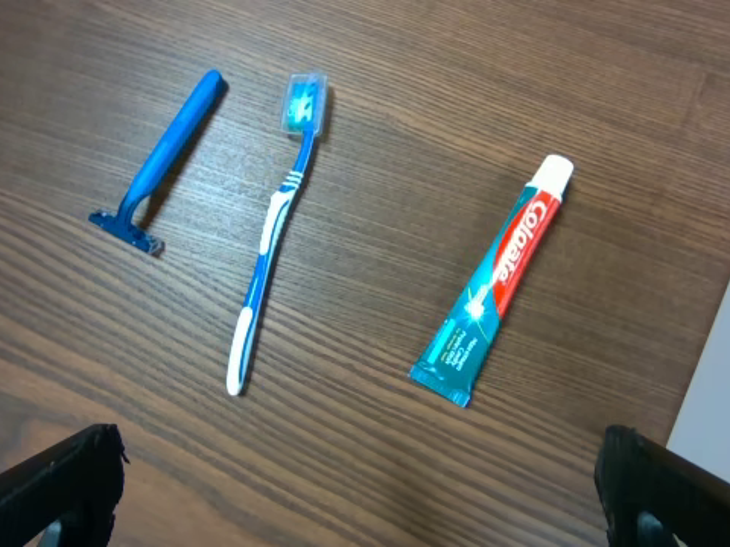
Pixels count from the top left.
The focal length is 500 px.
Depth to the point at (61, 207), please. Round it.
0.29 m.
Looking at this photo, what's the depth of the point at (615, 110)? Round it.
0.29 m.
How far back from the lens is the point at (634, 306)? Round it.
0.27 m.
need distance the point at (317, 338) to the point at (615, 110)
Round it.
0.22 m.
